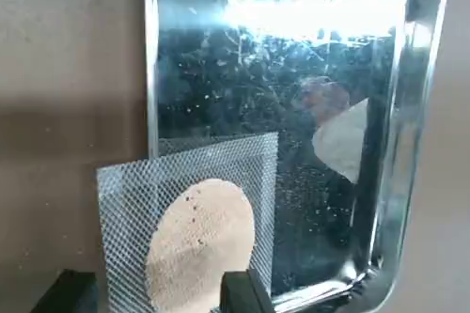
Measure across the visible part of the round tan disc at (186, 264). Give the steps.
Real size ≈ 8.2 cm
Opposite edges: (154, 306), (243, 191)
Apparent size = sqrt((243 - 154)^2 + (306 - 191)^2) = 145 px
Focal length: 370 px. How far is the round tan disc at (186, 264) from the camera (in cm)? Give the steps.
Distance = focal length * real size / apparent size = 370 * 8.2 / 145 = 20.9 cm
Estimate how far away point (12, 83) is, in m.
0.159
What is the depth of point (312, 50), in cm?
22.3
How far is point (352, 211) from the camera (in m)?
0.275
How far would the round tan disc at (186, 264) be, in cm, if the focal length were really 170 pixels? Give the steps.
Distance = focal length * real size / apparent size = 170 * 8.2 / 145 = 9.6 cm
